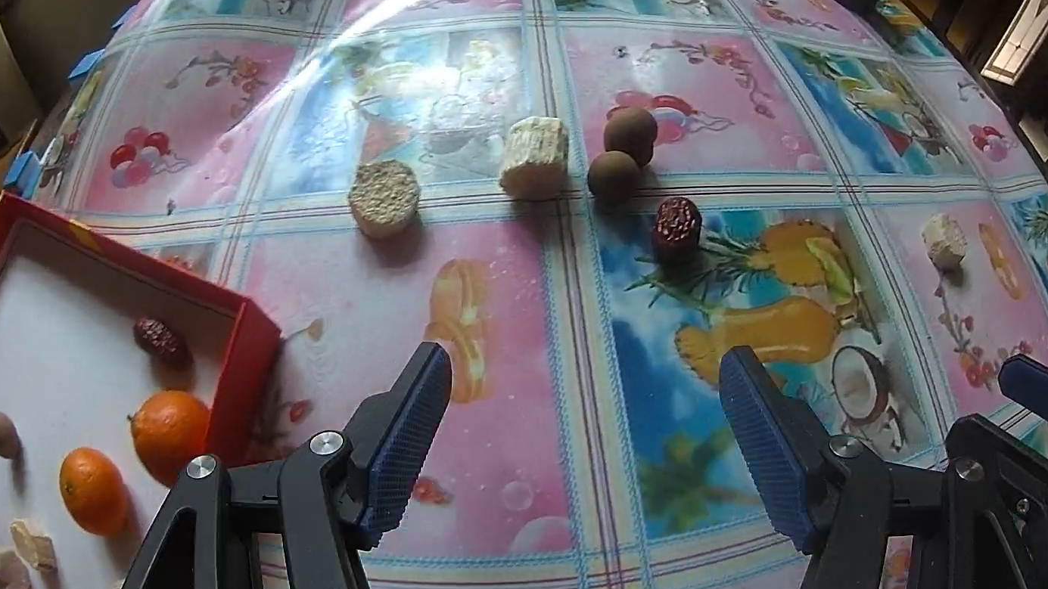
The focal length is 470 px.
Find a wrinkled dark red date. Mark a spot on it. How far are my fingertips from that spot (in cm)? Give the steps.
Where the fingertips would meet: pixel (583, 361), depth ≈ 13.1 cm
Wrinkled dark red date: pixel (679, 221), depth ≈ 17.2 cm
Ahead = object depth − fingertip depth = 17.2 − 13.1 = 4.1 cm
Right of the fingertips ≈ 3.6 cm
Down from the fingertips ≈ -4.2 cm
Straight-line distance = √(ahead² + right² + down²) = √(4.1² + 3.6² + (-4.2)²) = 6.9 cm
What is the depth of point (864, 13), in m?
0.359
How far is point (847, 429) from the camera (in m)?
0.148
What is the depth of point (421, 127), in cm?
20.9
